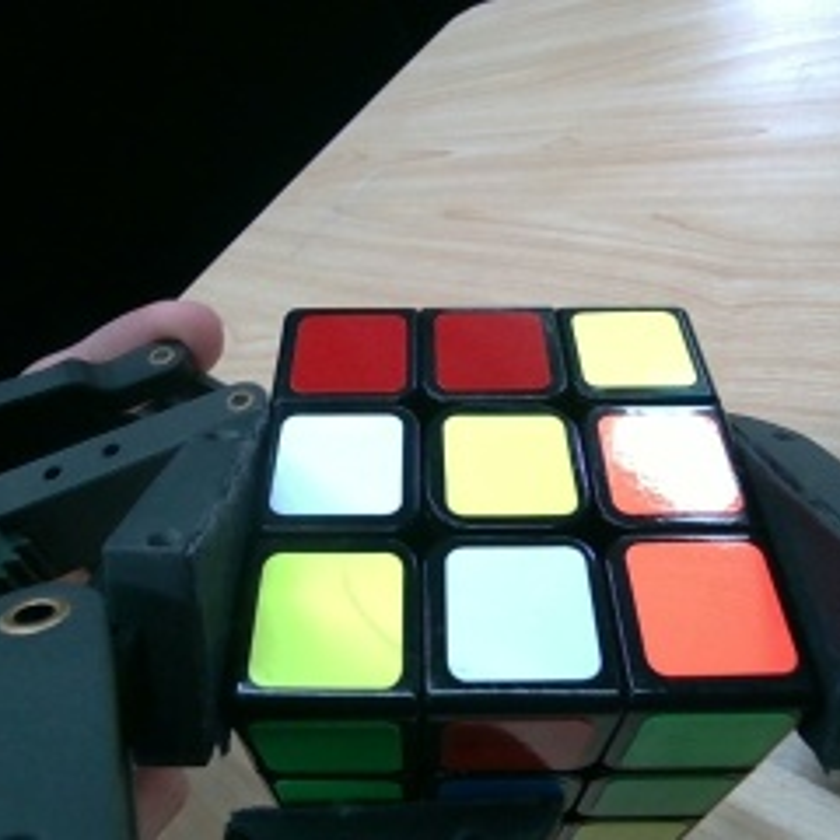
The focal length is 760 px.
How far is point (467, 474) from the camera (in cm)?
8.9
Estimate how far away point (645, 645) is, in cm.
7.5
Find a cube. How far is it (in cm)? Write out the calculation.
Location: (502, 509)
Opposite edges: (253, 574), (771, 574)
Apparent span = 771 - 253 = 518 px
Physical span ~ 5.5 cm
Depth = focal length * physical span / apparent span = 760 * 5.5 / 518 = 8.1 cm
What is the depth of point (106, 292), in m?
0.95
